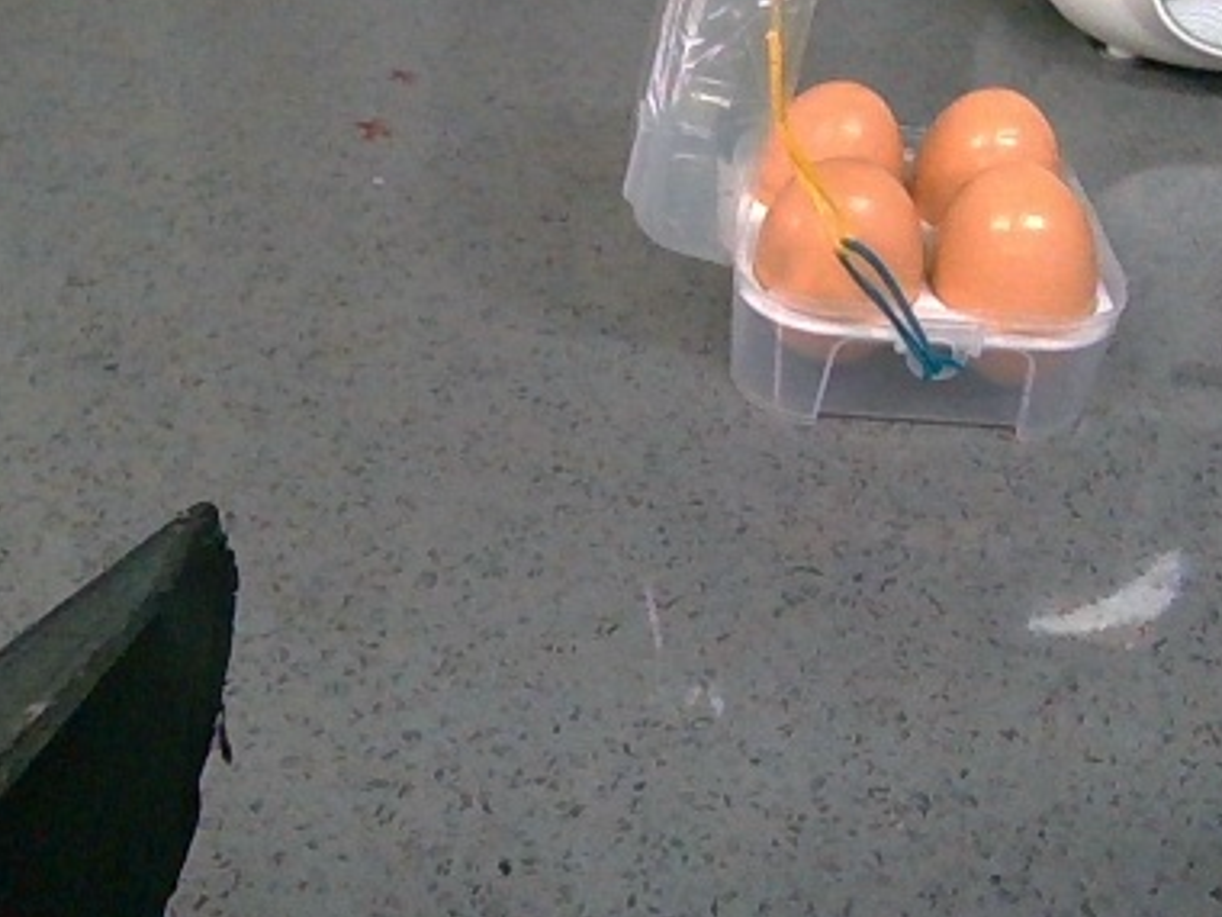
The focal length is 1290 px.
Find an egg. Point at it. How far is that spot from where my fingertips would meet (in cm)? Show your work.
Where the fingertips would meet: at (753, 554), depth ≈ 10.2 cm
Egg: at (1017, 262), depth ≈ 31.0 cm
Ahead = object depth − fingertip depth = 31.0 − 10.2 = 20.8 cm
Right of the fingertips ≈ 8.2 cm
Down from the fingertips ≈ -2.7 cm
Total distance = √(ahead² + right² + down²) = √(20.8² + 8.2² + (-2.7)²) = 22.5 cm
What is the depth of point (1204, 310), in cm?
39.1
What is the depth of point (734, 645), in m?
0.269
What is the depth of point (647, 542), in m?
0.294
